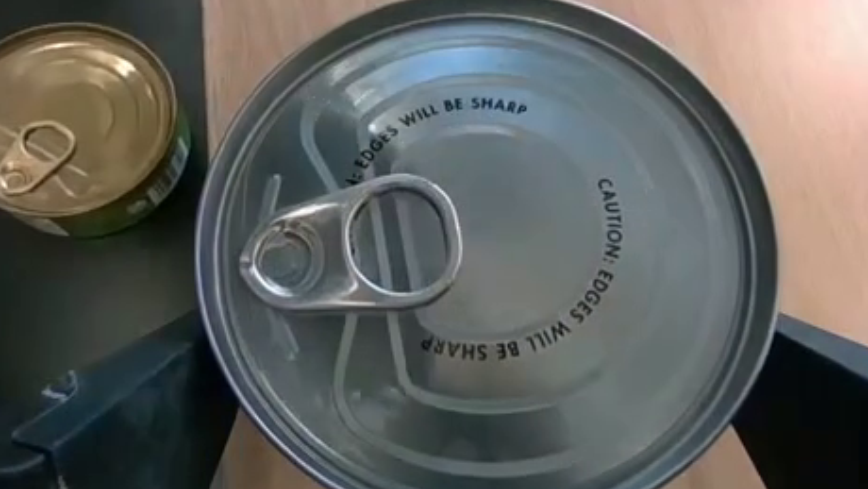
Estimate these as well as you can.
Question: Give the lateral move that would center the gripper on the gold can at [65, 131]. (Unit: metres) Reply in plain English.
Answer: The left/right gap between the gripper fingers and the gold can at [65, 131] measures 0.159 metres left.

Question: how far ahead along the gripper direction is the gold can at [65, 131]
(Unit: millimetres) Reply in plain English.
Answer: Ignoring sideways offset, the gold can at [65, 131] is ahead of the fingertips along the gripper's axis by 145 millimetres.

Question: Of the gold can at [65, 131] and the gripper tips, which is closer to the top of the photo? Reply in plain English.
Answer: The gold can at [65, 131] is closer to the top edge than the gripper tips.

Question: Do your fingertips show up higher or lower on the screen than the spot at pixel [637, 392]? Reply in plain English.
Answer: In the image, the fingertips appear higher than the spot at pixel [637, 392].

